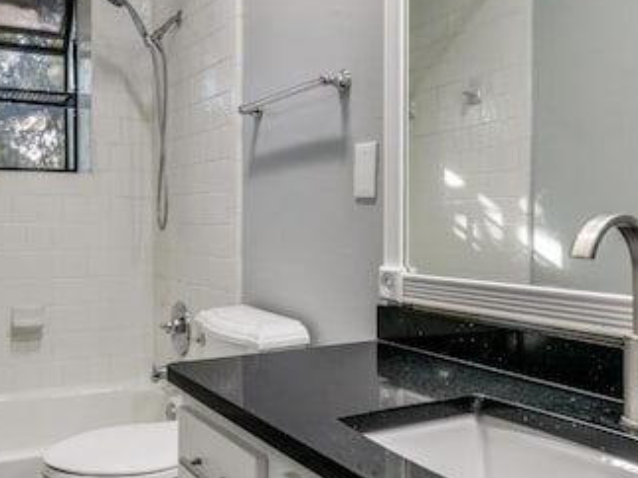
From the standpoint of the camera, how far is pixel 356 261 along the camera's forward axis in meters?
1.54

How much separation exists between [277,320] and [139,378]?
122cm

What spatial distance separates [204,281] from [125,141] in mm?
814

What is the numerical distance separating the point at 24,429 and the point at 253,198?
1.37m

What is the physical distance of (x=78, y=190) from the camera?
2.45m

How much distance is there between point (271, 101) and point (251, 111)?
0.10 metres

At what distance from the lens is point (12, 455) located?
1.75 metres

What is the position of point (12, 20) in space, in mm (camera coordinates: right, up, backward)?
(-1316, 945, -2384)

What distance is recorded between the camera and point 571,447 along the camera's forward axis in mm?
877

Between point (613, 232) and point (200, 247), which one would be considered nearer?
point (613, 232)

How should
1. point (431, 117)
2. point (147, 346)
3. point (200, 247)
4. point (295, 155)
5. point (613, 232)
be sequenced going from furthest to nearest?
point (147, 346), point (200, 247), point (295, 155), point (431, 117), point (613, 232)

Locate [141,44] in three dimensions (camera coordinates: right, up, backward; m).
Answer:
(-0.79, 0.87, -2.57)

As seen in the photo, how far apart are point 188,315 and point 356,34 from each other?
3.85 feet

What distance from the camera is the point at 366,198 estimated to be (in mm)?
1492

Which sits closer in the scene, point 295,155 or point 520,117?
point 520,117

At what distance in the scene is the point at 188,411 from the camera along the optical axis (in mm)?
1044

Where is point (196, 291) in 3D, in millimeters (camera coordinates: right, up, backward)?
(-474, -199, -2262)

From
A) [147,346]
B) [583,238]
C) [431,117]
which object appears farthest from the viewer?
[147,346]

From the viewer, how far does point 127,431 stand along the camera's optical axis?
1706 millimetres

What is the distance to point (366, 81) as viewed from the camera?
1.50 metres

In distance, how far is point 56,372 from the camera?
2413 mm

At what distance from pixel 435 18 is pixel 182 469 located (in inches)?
41.1
